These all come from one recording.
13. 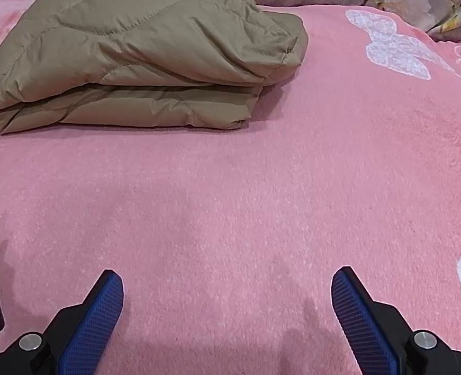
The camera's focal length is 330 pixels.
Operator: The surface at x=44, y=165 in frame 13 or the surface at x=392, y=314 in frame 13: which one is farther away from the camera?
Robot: surface at x=44, y=165 in frame 13
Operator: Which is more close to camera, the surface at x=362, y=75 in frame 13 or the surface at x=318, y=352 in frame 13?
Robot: surface at x=318, y=352 in frame 13
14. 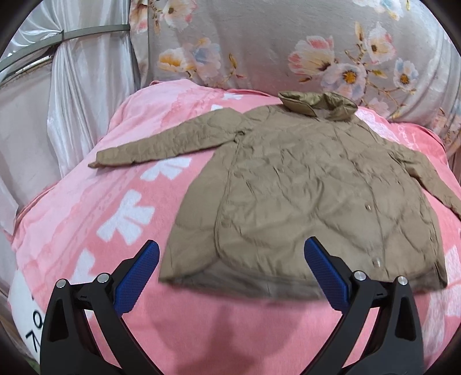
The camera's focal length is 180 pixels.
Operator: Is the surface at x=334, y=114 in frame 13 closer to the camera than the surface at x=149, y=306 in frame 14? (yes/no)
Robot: No.
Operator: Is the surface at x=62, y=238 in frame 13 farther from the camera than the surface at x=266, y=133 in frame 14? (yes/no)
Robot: No.
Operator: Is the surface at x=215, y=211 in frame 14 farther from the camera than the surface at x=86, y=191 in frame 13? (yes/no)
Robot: Yes.
